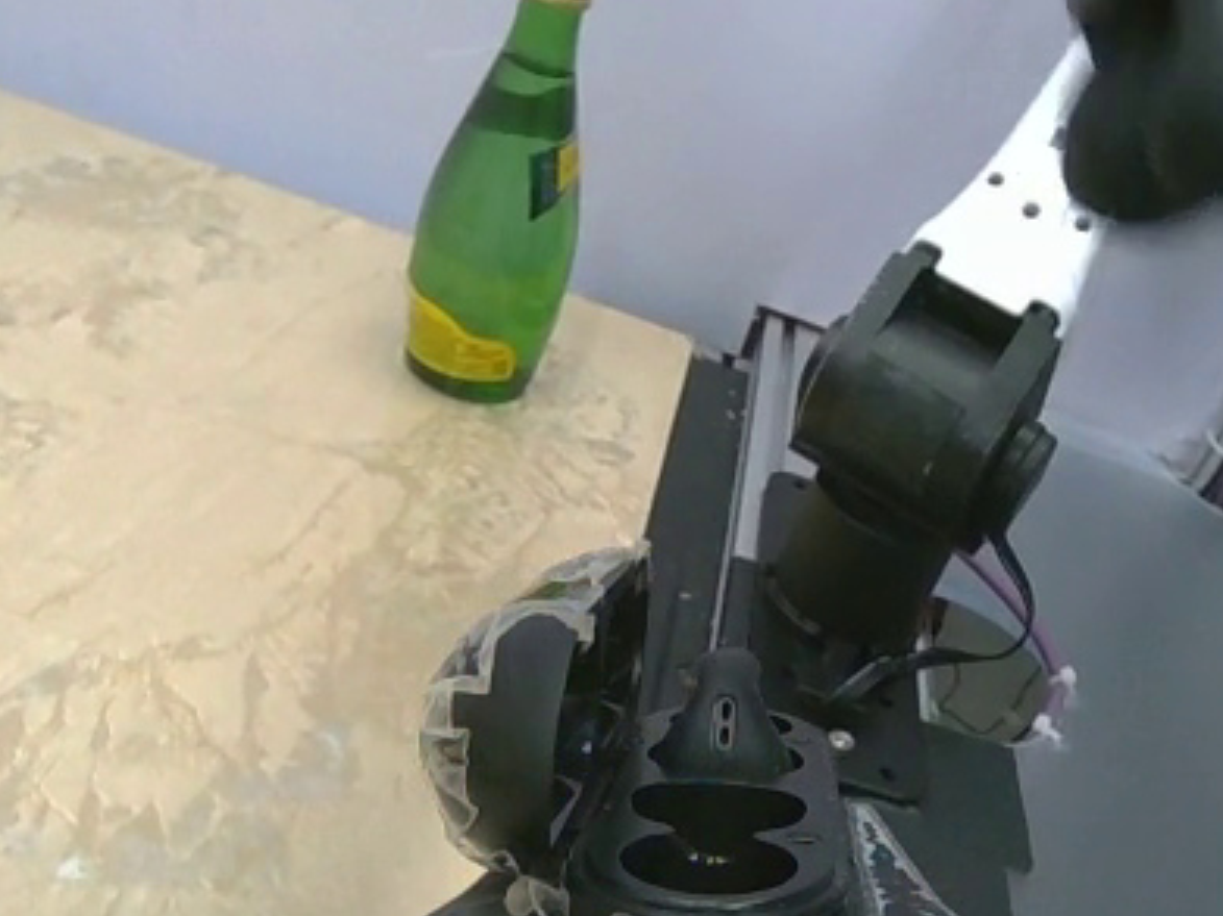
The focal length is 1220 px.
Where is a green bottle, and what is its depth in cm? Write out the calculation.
Pixel: (498, 217)
Edges: (439, 159), (577, 187)
Size in pixels = √((577 - 439)² + (187 - 159)²) = 141 px
Physical size ≈ 5.8 cm
Distance = focal length · physical size / size in pixels = 1220 · 5.8 / 141 = 50.2 cm
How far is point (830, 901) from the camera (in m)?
0.109
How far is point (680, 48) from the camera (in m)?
0.643
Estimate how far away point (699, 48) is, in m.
0.643
